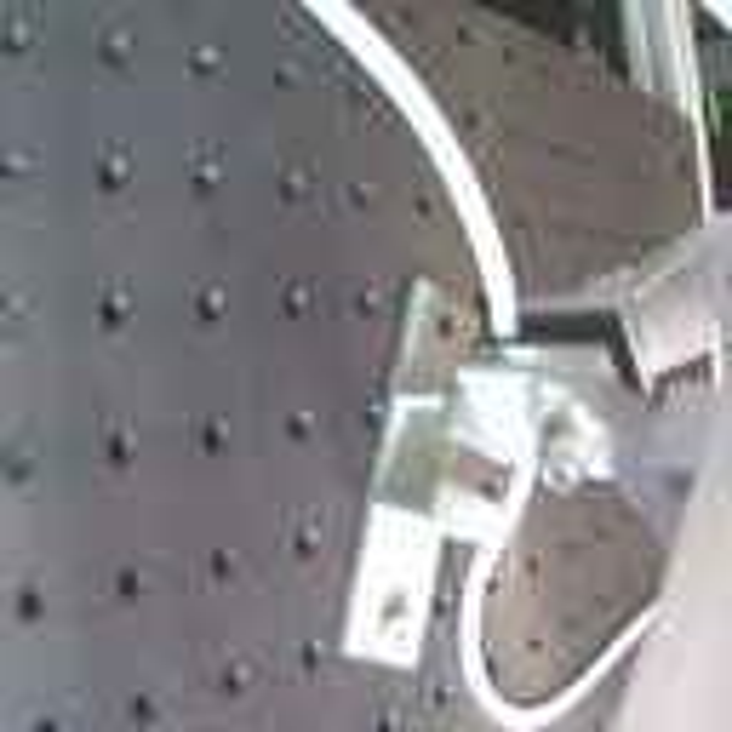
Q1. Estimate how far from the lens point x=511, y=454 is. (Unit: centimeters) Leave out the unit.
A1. 16.6

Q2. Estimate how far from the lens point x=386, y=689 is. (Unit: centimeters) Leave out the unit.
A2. 17.3

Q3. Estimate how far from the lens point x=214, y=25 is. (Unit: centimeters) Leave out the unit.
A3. 14.6

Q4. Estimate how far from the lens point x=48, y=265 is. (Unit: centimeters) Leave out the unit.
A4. 12.2

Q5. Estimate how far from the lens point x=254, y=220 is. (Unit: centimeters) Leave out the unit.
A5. 15.2

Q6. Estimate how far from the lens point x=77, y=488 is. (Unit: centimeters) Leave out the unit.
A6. 12.5

